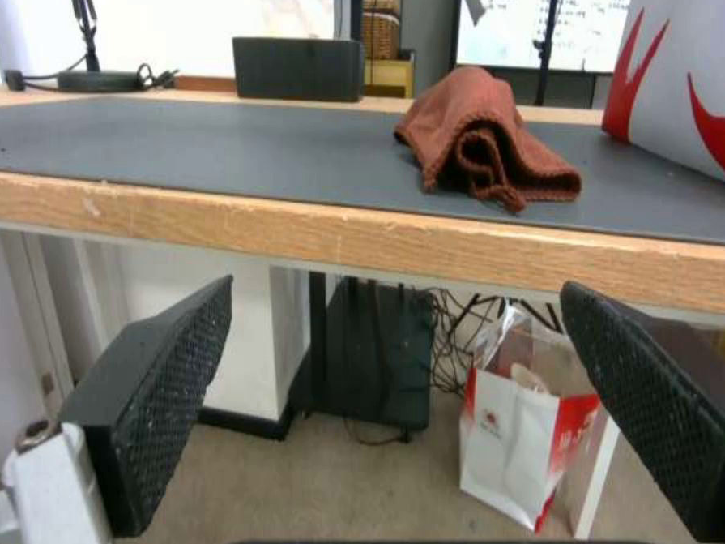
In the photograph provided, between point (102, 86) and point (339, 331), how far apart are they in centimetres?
91.0

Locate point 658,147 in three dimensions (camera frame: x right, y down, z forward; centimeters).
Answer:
(27.3, -8.6, 36.0)

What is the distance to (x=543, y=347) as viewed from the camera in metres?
1.06

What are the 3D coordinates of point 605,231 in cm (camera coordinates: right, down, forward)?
(12.4, -1.5, 19.9)

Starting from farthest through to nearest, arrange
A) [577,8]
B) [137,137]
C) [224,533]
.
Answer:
[577,8] → [224,533] → [137,137]

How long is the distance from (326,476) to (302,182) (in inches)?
37.10

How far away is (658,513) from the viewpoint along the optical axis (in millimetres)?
1000

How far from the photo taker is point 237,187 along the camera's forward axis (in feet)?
0.79

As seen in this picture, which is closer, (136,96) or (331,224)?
(331,224)

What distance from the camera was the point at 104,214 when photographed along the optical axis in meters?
0.24

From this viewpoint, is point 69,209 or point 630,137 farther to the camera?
point 630,137

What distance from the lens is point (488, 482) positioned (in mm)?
1006

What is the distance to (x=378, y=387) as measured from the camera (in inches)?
47.66

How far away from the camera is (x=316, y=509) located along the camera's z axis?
100.2cm

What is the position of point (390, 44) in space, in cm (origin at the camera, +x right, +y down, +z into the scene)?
(17.0, -101.9, 235.0)

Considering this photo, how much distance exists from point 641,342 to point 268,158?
27.6 centimetres

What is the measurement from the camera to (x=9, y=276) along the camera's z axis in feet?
3.09

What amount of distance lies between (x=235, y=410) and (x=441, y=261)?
109.2 centimetres

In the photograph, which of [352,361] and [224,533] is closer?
[224,533]

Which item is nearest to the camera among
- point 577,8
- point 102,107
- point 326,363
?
point 102,107

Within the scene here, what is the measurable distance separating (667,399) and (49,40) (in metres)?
1.32

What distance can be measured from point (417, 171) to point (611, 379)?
20.9 centimetres

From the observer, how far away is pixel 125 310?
1113 mm
